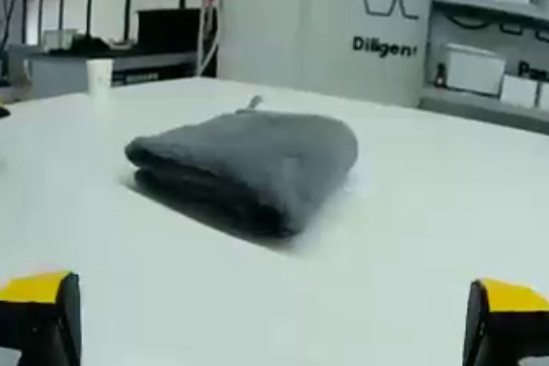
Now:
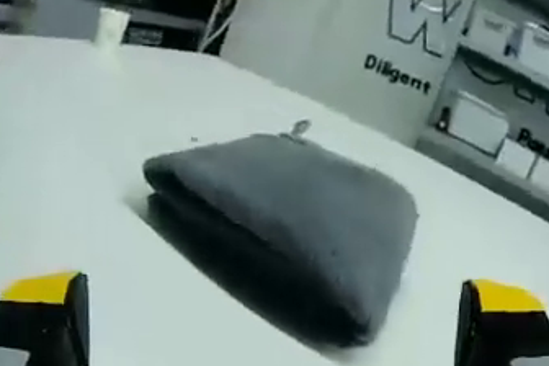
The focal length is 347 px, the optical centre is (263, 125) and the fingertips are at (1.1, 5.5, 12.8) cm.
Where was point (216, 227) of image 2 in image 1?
[183, 178]
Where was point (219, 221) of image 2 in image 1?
[185, 173]
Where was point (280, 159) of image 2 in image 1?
[233, 123]
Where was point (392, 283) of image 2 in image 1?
[329, 185]
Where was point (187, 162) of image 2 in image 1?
[157, 140]
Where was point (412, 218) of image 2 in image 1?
[350, 141]
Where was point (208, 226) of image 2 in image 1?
[178, 179]
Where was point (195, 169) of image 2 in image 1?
[158, 140]
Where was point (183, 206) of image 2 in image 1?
[159, 171]
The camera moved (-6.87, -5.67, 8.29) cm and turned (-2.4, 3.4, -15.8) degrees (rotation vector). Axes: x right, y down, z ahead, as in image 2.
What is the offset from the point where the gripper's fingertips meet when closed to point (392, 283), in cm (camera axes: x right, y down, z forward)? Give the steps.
In image 1: (329, 185)
Lens distortion: too large to triangulate
Depth by eye ≈ 19.4 cm
Right of the camera ≈ 8.3 cm
Down from the camera ≈ 10.1 cm
From the fingertips = (right, down, depth) − fingertips = (8.3, 10.1, 19.4) − (1.1, 5.5, 12.8) = (7.2, 4.6, 6.6) cm
Between the fingers? no
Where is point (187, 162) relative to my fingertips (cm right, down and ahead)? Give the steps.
In image 1: (157, 140)
Lens distortion: small
Corrected for the turn = (157, 140) rotated by (2.4, -3.4, 15.8) degrees = (136, 93)
Disparity in y = 93 − 162 = -69 px
Pixels from centre = 93 − 125 = -32 px
Depth = (focal length × move down − pixels from centre × move ahead) ÷ disparity = (347 × (-5.67) − (-32) × 8.29) ÷ (-69) = (-1967.49 − (-265.28)) ÷ (-69) = -1702.21 ÷ (-69) = 24.7 cm
Right of the camera = (x − centre x) × depth ÷ focal length = (187 − 263) × 24.7 ÷ 347 = -5.4 cm
Down from the camera = (y − centre y) × depth ÷ focal length = (162 − 125) × 24.7 ÷ 347 = 2.6 cm
From the fingertips = (right, down, depth) − fingertips = (-5.4, 2.6, 24.7) − (1.1, 5.5, 12.8) = (-6.5, -2.9, 11.9) cm
Between the fingers? no
